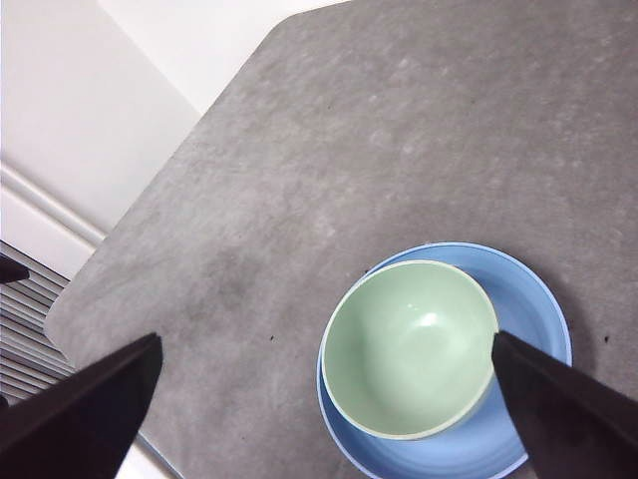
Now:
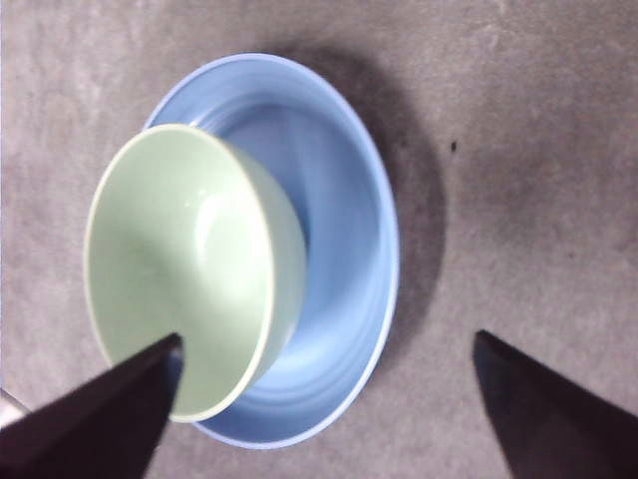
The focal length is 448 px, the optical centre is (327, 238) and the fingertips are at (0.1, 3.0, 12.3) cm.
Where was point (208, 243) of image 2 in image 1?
[409, 339]
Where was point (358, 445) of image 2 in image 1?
out of view
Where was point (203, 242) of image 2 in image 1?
[405, 337]
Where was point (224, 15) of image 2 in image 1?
[452, 222]
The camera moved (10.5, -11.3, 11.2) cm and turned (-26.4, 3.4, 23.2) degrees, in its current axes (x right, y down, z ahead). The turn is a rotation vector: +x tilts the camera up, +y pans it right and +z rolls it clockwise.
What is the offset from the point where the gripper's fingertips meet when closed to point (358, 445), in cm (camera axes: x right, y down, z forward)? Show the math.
In image 1: out of view, so can't triangulate
Depth by eye ≈ 22.6 cm
Right of the camera = (x - centre x) * depth / focal length = (358 - 327) * 22.6 / 448 = 1.6 cm
Down from the camera = (y - centre y) * depth / focal length = (445 - 238) * 22.6 / 448 = 10.4 cm
Offset = (right, down, depth) - fingertips = (1.6, 10.4, 22.6) - (0.1, 3.0, 12.3) = (1.5, 7.4, 10.3) cm
Between the fingers? no
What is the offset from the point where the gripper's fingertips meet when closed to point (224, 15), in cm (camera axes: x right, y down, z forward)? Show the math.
In image 1: (452, 222)
Lens distortion: small
Without the rotation = (452, 222) rotated by (26.4, -3.4, -23.2) degrees = (377, -50)
Shift in x = 377 - 224 = 153 px
Pixels from centre = 377 - 327 = 50 px
Depth = (focal length * move right - pixels from centre * move ahead) / shift = (448 * 10.5 - 50 * 11.2) / 153 = (4704 - 560) / 153 = 4144 / 153 = 27.1 cm
Right of the camera ≈ -6.1 cm
Down from the camera ≈ -13.4 cm
Offset = (right, down, depth) - fingertips = (-6.1, -13.4, 27.1) - (0.1, 3.0, 12.3) = (-6.2, -16.4, 14.8) cm
Between the fingers? no
